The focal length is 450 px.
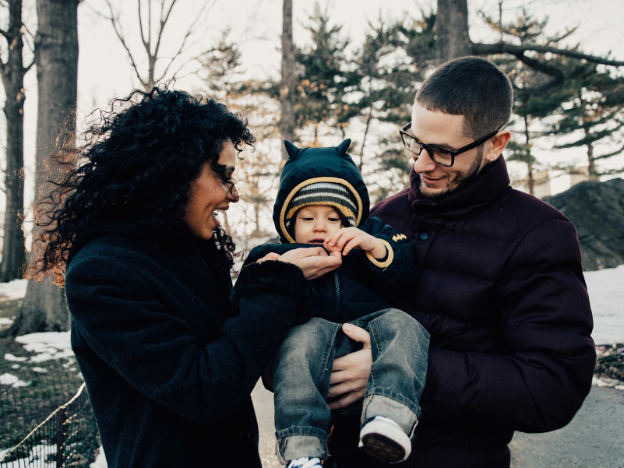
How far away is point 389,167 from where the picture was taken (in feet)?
71.3

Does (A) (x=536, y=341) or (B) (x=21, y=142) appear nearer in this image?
(A) (x=536, y=341)

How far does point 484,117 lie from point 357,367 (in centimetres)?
104

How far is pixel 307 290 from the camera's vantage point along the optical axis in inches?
61.9

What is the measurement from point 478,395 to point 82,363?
4.18 ft

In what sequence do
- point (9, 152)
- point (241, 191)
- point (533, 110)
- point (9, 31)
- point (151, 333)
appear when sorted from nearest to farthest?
point (151, 333), point (241, 191), point (9, 31), point (9, 152), point (533, 110)

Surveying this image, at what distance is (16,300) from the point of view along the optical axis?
479 inches

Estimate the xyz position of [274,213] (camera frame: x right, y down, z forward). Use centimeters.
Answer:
(-18, -10, 219)

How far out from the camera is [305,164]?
6.87 ft

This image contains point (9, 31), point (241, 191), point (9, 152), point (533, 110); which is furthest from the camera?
point (533, 110)

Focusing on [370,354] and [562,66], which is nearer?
[370,354]

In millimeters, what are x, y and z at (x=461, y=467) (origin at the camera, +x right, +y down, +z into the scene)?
(511, 798, 1525)

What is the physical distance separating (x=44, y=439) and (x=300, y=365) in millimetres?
2910

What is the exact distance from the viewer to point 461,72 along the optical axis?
5.56 feet

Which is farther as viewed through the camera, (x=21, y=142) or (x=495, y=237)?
(x=21, y=142)

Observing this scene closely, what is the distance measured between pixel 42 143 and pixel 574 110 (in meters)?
21.2

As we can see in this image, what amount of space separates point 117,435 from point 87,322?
1.44 ft

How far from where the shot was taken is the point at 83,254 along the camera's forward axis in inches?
54.2

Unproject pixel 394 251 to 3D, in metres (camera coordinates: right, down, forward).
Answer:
(0.32, 0.07, 1.76)

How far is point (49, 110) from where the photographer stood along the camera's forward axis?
6.97 meters

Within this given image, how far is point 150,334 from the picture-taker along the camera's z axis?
1289 millimetres

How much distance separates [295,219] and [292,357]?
0.81 meters

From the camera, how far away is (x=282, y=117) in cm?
1022
